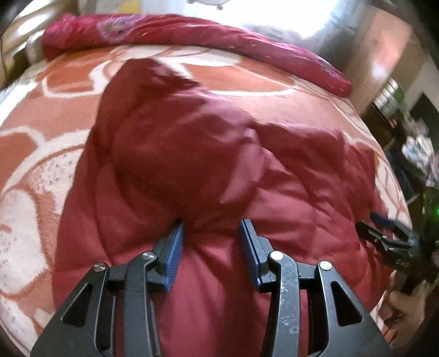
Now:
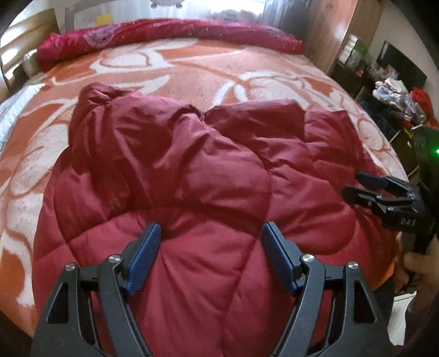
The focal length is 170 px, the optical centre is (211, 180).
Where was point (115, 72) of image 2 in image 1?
hidden
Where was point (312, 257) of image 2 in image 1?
on the gripper
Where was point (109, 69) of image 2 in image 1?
hidden
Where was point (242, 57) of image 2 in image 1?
[298, 102]
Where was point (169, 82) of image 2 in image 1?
hidden
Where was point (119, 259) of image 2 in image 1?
on the gripper
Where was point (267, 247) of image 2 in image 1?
on the gripper
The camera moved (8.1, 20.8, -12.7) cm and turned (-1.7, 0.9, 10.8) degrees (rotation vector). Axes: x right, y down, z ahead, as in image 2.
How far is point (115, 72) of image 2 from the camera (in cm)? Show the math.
Match in image 1: hidden, so can't triangulate
Depth ≈ 39.9 cm
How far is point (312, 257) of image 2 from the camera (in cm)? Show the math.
Match in image 1: it moves with the camera, so can't triangulate
Depth ≈ 6.9 cm
